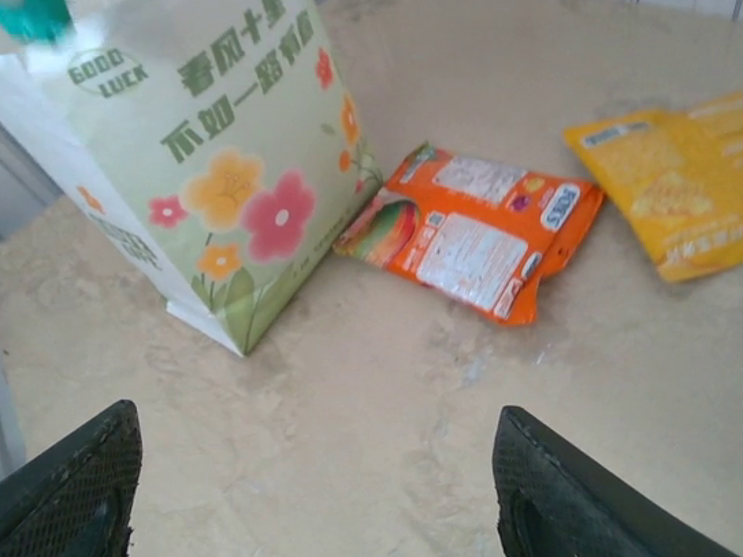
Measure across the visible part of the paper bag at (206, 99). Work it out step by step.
Physical size ≈ 20.7 cm
Edge pixels: (83, 210), (313, 3)
Apparent size = sqrt((313 - 83)^2 + (210 - 3)^2) = 309 px
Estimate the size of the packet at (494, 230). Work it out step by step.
Physical size ≈ 15.7 cm
Edge pixels: (386, 183), (565, 262)
Apparent size = sqrt((565 - 386)^2 + (262 - 183)^2) = 196 px
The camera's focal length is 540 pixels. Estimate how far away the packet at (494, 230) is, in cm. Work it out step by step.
Depth = focal length * physical size / apparent size = 540 * 15.7 / 196 = 43.3 cm
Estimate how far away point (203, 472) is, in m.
0.38
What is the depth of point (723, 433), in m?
0.29
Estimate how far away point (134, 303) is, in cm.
51.5
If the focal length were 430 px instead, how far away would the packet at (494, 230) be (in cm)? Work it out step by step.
Depth = focal length * physical size / apparent size = 430 * 15.7 / 196 = 34.4 cm
